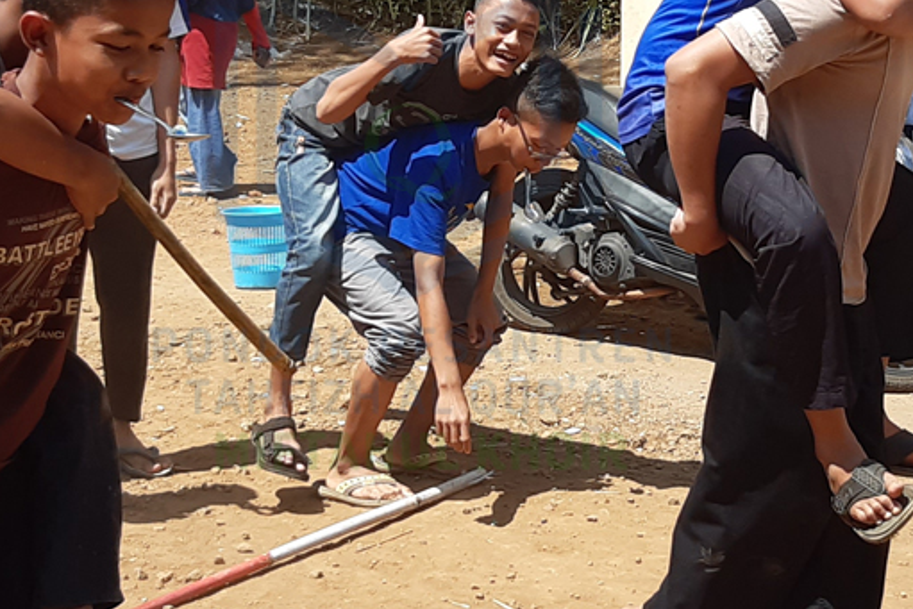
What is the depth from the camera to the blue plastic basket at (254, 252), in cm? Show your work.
Edges: (256, 205), (256, 289)
Actual span across the line of sight ≈ 35.9 cm
Span in the image = 289 - 205 = 84 px
Focal length ≈ 1730 px
Distance = focal length * actual span / span in the image = 1730 * 35.9 / 84 = 739.4 cm
